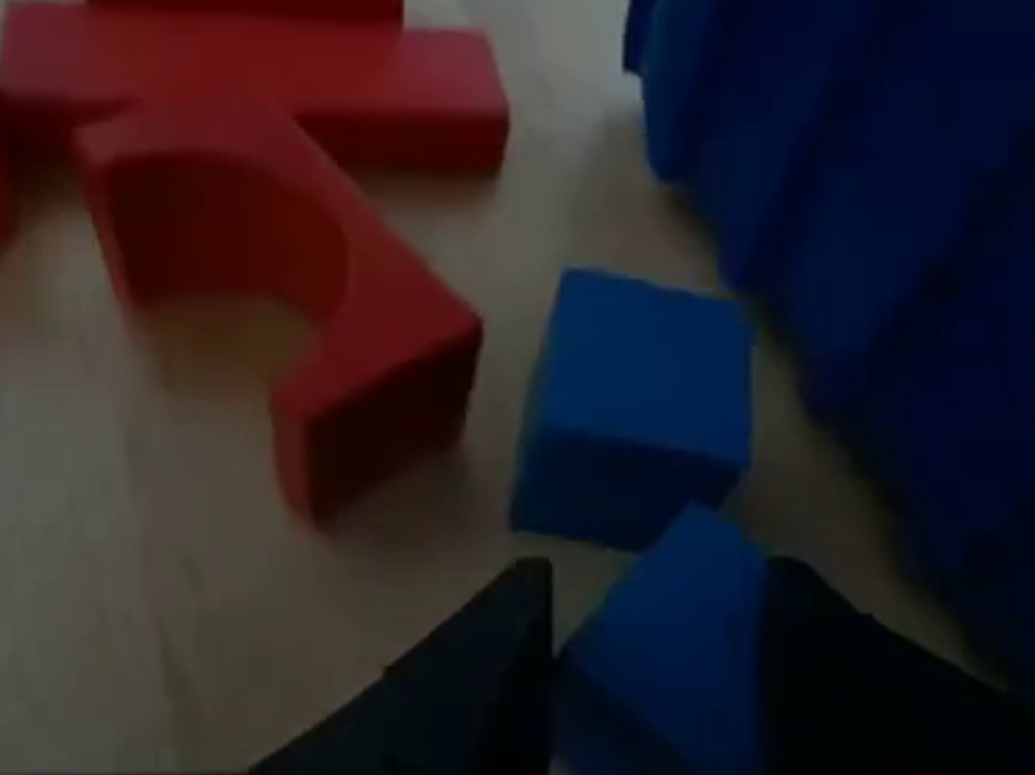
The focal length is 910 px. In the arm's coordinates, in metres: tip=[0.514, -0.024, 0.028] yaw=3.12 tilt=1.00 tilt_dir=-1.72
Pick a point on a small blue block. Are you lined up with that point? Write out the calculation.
Small blue block: pixel (662, 676)
Where the gripper would land, going straight down: (652, 607)
Error right in the image ≈ 0.001 m
Error up in the image ≈ -0.009 m
Image right, in the arm's axes = (cos(yaw), sin(yaw)) = (cos(3.12), sin(3.12)) = (-1.000, 0.022)
Image up, in the arm's axes = (-sin(yaw), cos(yaw)) = (-0.022, -1.000)
Move = error right × image right + error up × image up = 0.001 × (-1.000, 0.022) + (-0.009) × (-0.022, -1.000) = (-0.001, 0.009) m
Target = tip + move = (0.514, -0.024) + (-0.001, 0.009) = (0.513, -0.015) m
Length of the move = √((-0.001)² + 0.009²) = 0.009 m
Lined up (within 0.02 m)? 0.009 < 0.02, so yes
